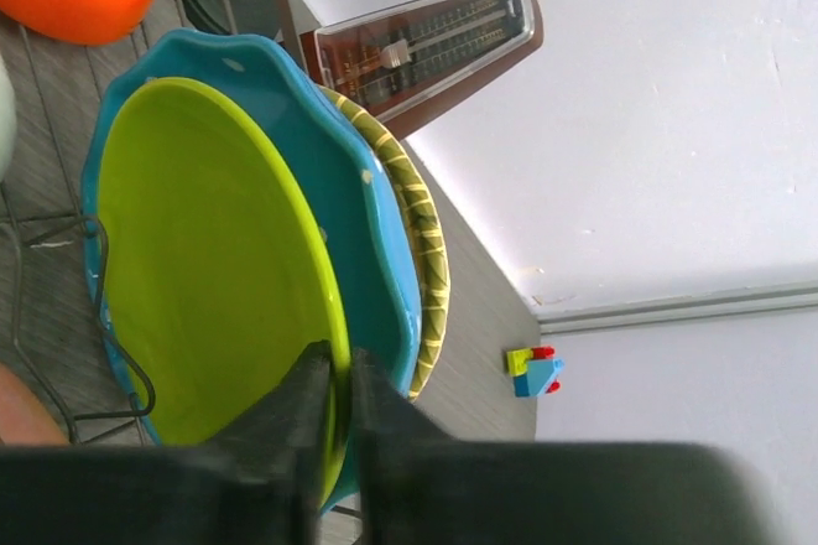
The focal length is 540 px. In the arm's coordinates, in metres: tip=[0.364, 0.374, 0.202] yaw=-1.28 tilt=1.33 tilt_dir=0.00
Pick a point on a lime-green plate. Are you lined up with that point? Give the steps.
Lime-green plate: at (204, 270)
Spot straight below the gripper: (141, 388)
Offset right in the image ≈ -0.010 m (measured in the arm's xy plane; from this camera angle, the point appears right of the landing spot)
Offset up in the image ≈ 0.034 m
Image right, in the arm's axes = (cos(yaw), sin(yaw)) = (cos(-1.28), sin(-1.28)) = (0.287, -0.958)
Image up, in the arm's axes = (-sin(yaw), cos(yaw)) = (0.958, 0.287)
Move = offset right × image right + offset up × image up = -0.010 × (0.287, -0.958) + 0.034 × (0.958, 0.287) = (0.030, 0.019) m
New position = tip + move = (0.364, 0.374) + (0.030, 0.019) = (0.394, 0.393) m
Distance to move = √(0.030² + 0.019²) = 0.036 m
Lined up (within 0.02 m)? 0.036 ≥ 0.02, so no
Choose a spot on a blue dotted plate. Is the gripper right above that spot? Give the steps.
Blue dotted plate: at (353, 233)
Spot straight below the gripper: (141, 388)
Offset right in the image ≈ 0.001 m
Offset up in the image ≈ 0.036 m
Image right, in the arm's axes = (cos(yaw), sin(yaw)) = (cos(-1.28), sin(-1.28)) = (0.287, -0.958)
Image up, in the arm's axes = (-sin(yaw), cos(yaw)) = (0.958, 0.287)
Move = offset right × image right + offset up × image up = 0.001 × (0.287, -0.958) + 0.036 × (0.958, 0.287) = (0.035, 0.009) m
New position = tip + move = (0.364, 0.374) + (0.035, 0.009) = (0.399, 0.383) m
Distance to move = √(0.035² + 0.009²) = 0.036 m
Lined up (within 0.02 m)? 0.036 ≥ 0.02, so no
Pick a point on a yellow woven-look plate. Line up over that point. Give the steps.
Yellow woven-look plate: at (427, 258)
Spot straight below the gripper: (141, 388)
Offset right in the image ≈ 0.060 m
Offset up in the image ≈ 0.049 m
Image right, in the arm's axes = (cos(yaw), sin(yaw)) = (cos(-1.28), sin(-1.28)) = (0.287, -0.958)
Image up, in the arm's axes = (-sin(yaw), cos(yaw)) = (0.958, 0.287)
Move = offset right × image right + offset up × image up = 0.060 × (0.287, -0.958) + 0.049 × (0.958, 0.287) = (0.064, -0.043) m
New position = tip + move = (0.364, 0.374) + (0.064, -0.043) = (0.428, 0.331) m
Distance to move = √(0.064² + (-0.043)²) = 0.077 m
Lined up already (within 0.02 m)? 0.077 ≥ 0.02, so no
